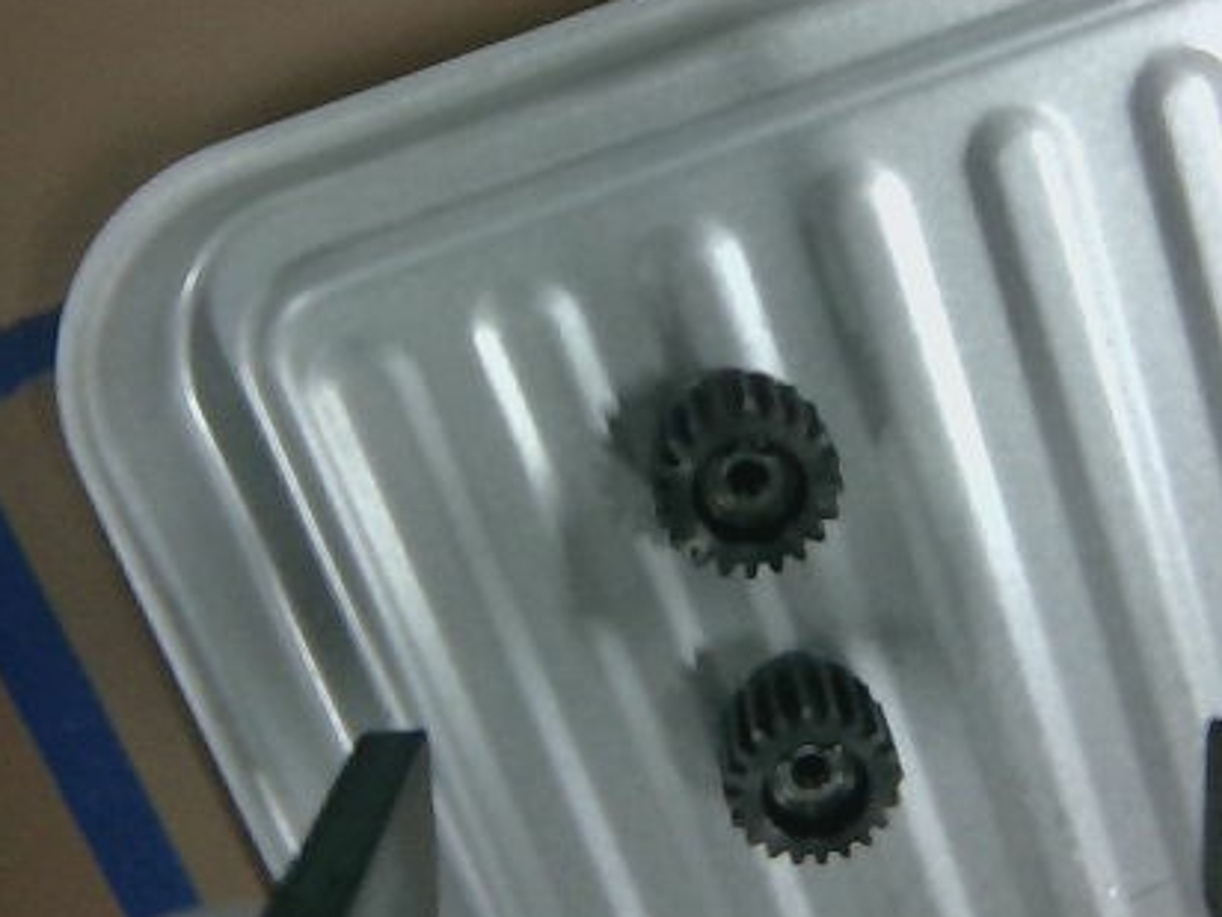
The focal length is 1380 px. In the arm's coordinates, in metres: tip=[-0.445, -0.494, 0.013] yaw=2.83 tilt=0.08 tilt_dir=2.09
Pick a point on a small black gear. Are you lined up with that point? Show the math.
Small black gear: pixel (811, 764)
Going straight down, the gripper lands at: (810, 763)
Offset right in the image ~ 0.001 m
Offset up in the image ~ -0.004 m
Image right, in the arm's axes = (cos(yaw), sin(yaw)) = (cos(2.83), sin(2.83)) = (-0.952, 0.307)
Image up, in the arm's axes = (-sin(yaw), cos(yaw)) = (-0.307, -0.952)
Move = offset right * image right + offset up * image up = 0.001 * (-0.952, 0.307) + (-0.004) * (-0.307, -0.952) = (0.000, 0.004) m
New position = tip + move = (-0.445, -0.494) + (0.000, 0.004) = (-0.445, -0.490) m
Length of the move = sqrt(0.000**2 + 0.004**2) = 0.004 m
Lined up (within 0.02 m)? 0.004 < 0.02, so yes
